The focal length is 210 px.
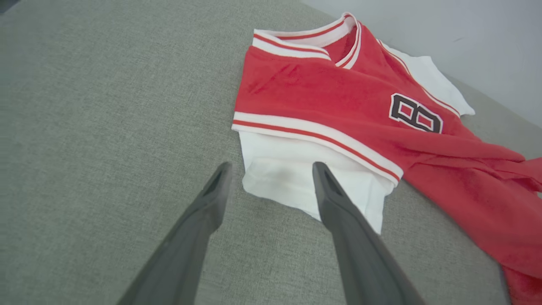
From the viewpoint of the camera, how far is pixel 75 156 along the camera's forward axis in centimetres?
14.2

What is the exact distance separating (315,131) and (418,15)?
41.0cm

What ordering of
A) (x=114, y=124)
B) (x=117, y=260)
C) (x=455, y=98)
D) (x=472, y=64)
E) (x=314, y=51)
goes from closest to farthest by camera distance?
(x=117, y=260)
(x=114, y=124)
(x=314, y=51)
(x=455, y=98)
(x=472, y=64)

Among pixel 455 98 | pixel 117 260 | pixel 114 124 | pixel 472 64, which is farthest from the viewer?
pixel 472 64

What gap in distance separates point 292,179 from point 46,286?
0.559 ft

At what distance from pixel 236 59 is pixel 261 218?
15.0 centimetres

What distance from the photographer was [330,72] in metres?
0.173

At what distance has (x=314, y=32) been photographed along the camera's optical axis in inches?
9.02

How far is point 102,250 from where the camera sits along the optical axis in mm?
129

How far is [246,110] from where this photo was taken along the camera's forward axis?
16.2 centimetres

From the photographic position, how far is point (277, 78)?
16.7cm

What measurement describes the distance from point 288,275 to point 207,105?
148 mm

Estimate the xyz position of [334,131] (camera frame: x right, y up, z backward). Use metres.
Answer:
(0.054, 0.013, -0.172)

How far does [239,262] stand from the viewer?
5.63 inches

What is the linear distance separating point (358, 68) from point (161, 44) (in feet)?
0.676

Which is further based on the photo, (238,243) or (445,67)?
(445,67)

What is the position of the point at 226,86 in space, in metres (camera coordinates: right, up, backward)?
(-0.040, 0.055, -0.188)

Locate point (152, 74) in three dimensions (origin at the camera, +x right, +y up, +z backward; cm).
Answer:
(-10.2, 6.3, -17.7)

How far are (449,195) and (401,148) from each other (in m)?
0.070

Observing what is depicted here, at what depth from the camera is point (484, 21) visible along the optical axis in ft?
1.186

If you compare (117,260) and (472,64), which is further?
(472,64)

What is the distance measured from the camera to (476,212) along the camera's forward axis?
0.182 m

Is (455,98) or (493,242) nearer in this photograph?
(493,242)
